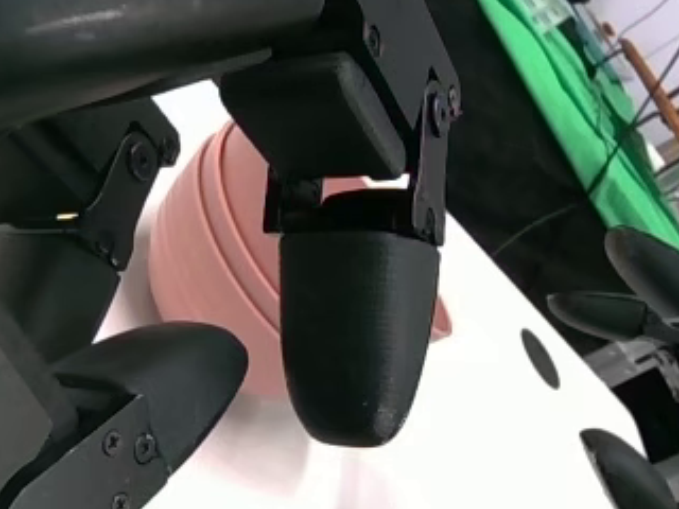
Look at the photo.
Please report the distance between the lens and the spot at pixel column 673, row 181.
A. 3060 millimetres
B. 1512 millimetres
B
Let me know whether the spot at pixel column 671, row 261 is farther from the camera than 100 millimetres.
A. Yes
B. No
A
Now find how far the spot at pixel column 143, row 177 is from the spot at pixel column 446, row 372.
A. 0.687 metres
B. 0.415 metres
B
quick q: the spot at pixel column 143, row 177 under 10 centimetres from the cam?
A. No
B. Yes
A
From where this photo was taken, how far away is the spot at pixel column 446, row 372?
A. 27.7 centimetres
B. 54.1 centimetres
B
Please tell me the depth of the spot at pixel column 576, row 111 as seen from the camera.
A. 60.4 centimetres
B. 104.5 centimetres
B
